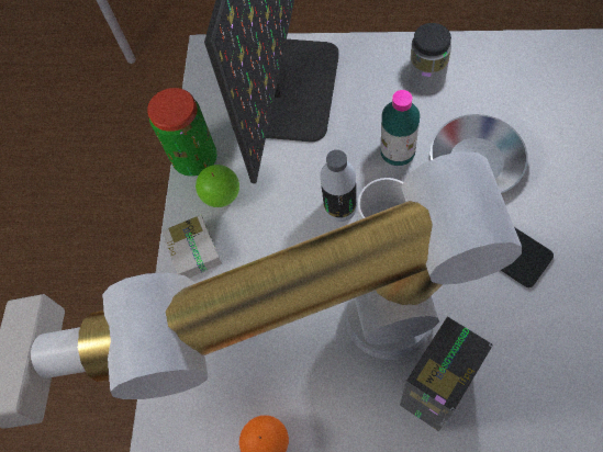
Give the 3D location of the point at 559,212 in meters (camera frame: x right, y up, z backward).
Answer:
(0.421, 0.022, -1.006)

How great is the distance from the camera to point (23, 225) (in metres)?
1.90

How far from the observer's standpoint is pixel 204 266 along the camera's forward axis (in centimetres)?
100.3

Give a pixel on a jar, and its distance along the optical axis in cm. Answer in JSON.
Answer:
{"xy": [430, 57], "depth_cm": 104.2}

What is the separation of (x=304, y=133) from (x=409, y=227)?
19.12 inches

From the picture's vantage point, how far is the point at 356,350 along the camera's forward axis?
94.0 centimetres

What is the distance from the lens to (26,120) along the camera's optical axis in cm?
206.7

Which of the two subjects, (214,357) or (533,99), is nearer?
(214,357)

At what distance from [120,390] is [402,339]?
38.4cm

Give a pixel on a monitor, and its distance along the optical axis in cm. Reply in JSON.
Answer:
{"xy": [258, 54], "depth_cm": 90.6}

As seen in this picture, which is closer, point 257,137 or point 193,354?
point 193,354

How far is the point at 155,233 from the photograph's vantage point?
1.85m

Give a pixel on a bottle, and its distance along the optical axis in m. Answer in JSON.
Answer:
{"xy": [338, 187], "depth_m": 0.936}

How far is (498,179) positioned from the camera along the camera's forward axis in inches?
40.76

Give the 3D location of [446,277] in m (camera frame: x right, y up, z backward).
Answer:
(0.158, -0.056, -0.680)

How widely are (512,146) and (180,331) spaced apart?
65.7 centimetres

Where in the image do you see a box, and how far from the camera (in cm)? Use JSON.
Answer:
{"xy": [444, 373], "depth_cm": 74.7}

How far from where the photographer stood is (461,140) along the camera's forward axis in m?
1.08

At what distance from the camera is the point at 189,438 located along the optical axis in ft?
2.98

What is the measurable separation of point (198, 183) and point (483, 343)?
517 mm
